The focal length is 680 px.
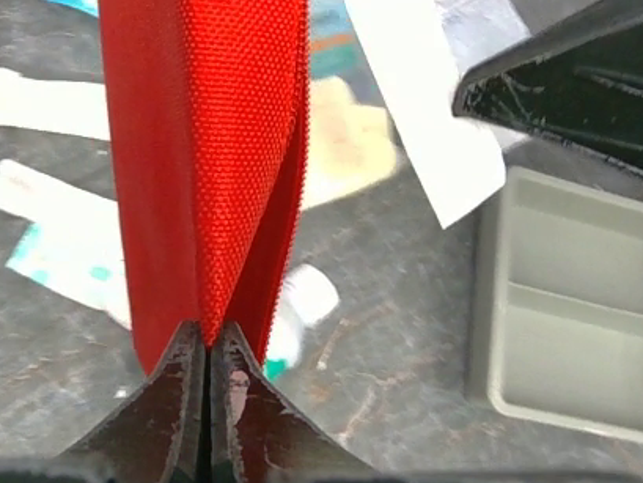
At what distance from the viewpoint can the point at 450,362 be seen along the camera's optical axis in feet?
1.343

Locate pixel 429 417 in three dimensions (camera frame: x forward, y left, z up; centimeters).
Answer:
(39.6, -5.9, -10.0)

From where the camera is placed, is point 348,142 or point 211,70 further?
point 348,142

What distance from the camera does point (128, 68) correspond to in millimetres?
144

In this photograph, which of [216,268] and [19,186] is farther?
[19,186]

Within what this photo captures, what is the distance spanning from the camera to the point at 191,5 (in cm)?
11.6

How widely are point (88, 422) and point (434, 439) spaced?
19.2cm

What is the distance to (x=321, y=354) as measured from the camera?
0.381m

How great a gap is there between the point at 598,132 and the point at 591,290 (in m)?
0.251

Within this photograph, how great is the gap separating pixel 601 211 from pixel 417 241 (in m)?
0.119

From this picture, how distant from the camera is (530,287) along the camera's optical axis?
0.441 meters

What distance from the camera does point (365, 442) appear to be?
0.378 m

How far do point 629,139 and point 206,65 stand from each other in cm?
15.8

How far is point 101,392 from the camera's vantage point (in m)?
0.332

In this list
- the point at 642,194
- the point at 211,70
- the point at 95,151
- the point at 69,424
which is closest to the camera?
the point at 211,70

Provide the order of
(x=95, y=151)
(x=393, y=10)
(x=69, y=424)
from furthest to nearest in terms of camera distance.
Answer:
(x=95, y=151), (x=69, y=424), (x=393, y=10)

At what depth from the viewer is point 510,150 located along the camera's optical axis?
464 millimetres

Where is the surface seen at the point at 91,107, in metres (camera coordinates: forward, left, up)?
(0.365, 0.128, 0.075)

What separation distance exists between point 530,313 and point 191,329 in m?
0.343

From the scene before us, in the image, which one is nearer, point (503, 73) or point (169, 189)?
point (169, 189)

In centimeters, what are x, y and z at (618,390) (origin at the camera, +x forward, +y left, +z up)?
(44.6, -17.9, -9.2)

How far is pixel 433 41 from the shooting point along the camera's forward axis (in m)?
0.231

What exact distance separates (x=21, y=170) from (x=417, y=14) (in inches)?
8.83
